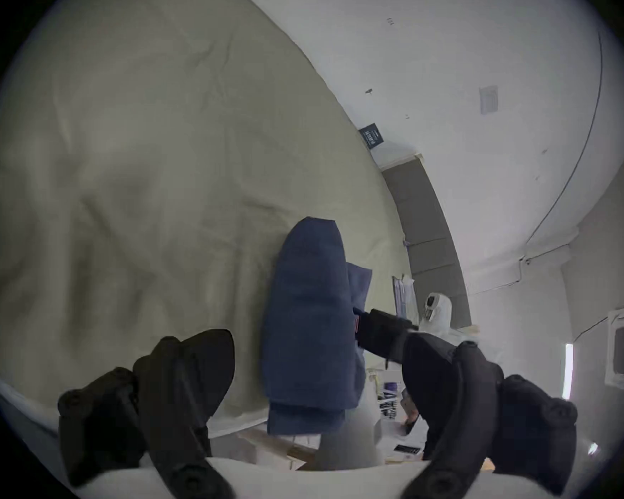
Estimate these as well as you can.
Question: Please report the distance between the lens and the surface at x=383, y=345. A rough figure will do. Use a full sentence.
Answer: The range from the camera to the surface at x=383, y=345 is 21 cm.

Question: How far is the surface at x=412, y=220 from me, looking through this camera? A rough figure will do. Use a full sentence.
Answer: The range from the camera to the surface at x=412, y=220 is 107 cm.

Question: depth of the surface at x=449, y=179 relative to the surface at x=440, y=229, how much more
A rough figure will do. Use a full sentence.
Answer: The additional distance from the camera to the surface at x=449, y=179, beyond the surface at x=440, y=229, is 48 cm.

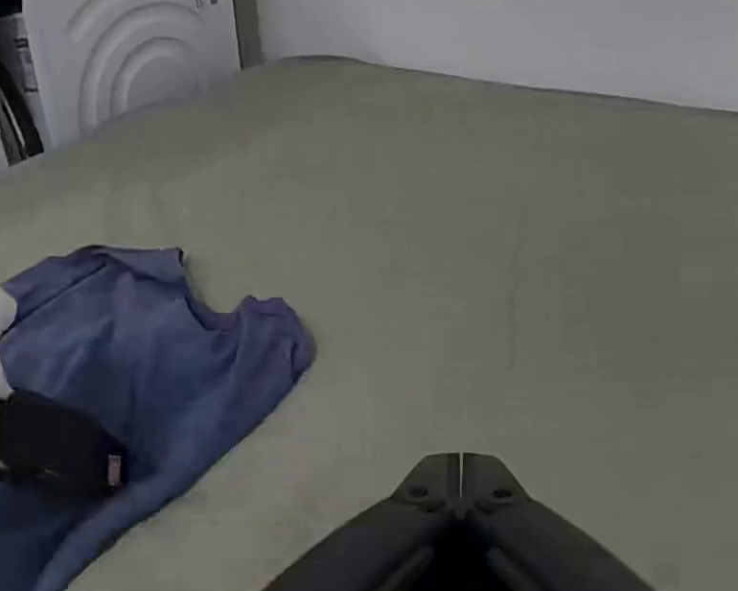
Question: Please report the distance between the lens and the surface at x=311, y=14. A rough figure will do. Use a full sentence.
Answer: The range from the camera to the surface at x=311, y=14 is 125 cm.

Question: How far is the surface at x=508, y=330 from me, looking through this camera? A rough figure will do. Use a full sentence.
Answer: The range from the camera to the surface at x=508, y=330 is 37 cm.

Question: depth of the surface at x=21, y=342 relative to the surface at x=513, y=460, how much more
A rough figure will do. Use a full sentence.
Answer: The additional distance from the camera to the surface at x=21, y=342, beyond the surface at x=513, y=460, is 11 cm.

